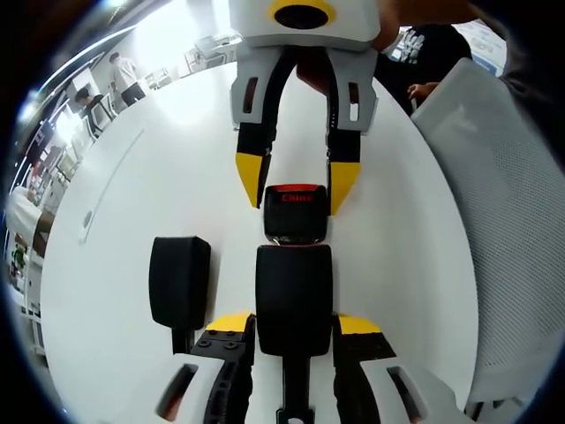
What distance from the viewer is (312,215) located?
0.136 m

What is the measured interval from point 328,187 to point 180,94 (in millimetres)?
501

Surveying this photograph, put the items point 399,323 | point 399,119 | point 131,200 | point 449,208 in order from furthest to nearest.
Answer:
point 399,119
point 131,200
point 449,208
point 399,323

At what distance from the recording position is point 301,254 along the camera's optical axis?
4.29 inches

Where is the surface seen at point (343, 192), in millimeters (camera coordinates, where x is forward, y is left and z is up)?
(134, -41, 24)

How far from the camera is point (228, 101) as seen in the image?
272mm

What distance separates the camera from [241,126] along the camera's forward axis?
0.398 ft

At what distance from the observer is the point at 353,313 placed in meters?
0.122

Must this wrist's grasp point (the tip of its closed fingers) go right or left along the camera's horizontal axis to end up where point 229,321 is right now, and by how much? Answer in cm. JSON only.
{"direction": "left", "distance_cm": 3.6}

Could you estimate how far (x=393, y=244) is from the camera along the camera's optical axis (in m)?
0.143

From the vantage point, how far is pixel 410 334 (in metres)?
0.108

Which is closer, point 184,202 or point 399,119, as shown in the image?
point 184,202

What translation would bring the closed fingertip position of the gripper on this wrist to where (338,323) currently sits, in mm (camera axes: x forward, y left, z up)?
(-27, -23, 5)

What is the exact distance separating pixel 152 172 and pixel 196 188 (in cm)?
10.3

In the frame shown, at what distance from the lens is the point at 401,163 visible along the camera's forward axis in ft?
0.594

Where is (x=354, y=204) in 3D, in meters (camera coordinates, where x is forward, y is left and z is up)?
(0.161, -0.059, 0.018)

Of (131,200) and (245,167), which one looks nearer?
(245,167)

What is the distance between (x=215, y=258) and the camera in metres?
0.148

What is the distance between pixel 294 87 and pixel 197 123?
183mm

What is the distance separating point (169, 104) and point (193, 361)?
1.683 ft

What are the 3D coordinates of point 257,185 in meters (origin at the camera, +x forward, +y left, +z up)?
(0.143, 0.025, 0.031)

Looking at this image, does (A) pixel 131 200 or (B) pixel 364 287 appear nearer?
(B) pixel 364 287

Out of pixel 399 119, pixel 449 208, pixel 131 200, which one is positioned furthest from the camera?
pixel 399 119

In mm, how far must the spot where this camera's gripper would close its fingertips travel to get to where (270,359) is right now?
45

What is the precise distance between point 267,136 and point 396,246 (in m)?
0.138

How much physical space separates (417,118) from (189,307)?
1.307ft

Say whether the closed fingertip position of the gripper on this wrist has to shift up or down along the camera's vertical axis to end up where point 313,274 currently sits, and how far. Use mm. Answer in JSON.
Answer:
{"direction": "up", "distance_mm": 30}
